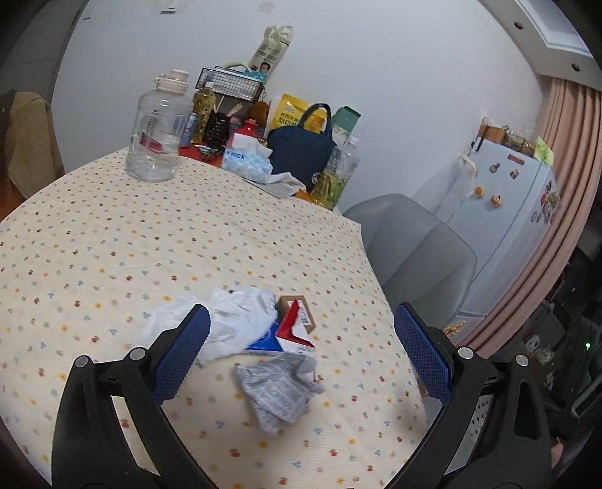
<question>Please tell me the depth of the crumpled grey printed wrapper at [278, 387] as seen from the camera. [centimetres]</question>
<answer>15.5</answer>
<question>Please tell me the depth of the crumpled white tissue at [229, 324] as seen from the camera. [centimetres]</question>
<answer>18.9</answer>
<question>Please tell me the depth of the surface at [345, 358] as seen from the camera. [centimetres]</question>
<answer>25.4</answer>
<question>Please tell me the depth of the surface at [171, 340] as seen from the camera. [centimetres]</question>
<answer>7.4</answer>
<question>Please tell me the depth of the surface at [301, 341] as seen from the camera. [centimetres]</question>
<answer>22.1</answer>
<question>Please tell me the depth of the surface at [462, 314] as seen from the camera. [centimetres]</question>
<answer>92.9</answer>
